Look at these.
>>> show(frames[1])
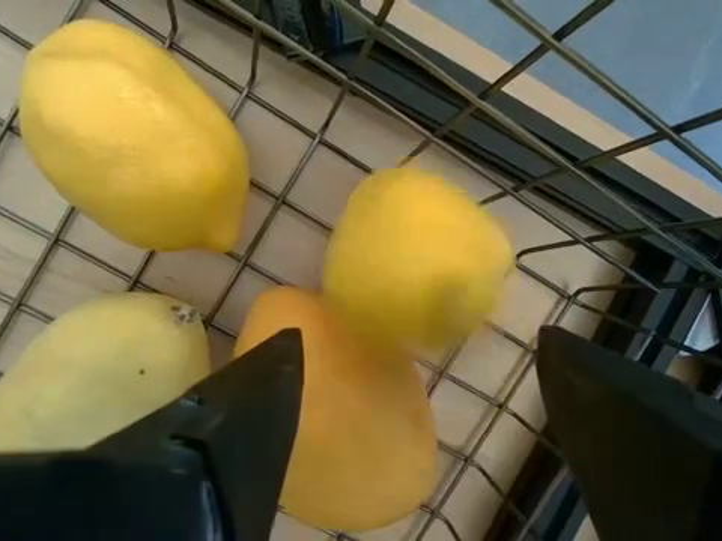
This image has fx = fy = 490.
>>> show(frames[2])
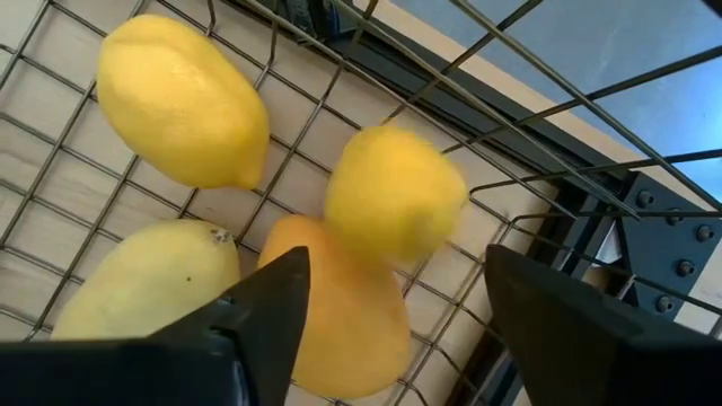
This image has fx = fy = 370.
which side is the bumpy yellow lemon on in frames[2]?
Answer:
Left.
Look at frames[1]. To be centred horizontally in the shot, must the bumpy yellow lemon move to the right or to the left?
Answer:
Right.
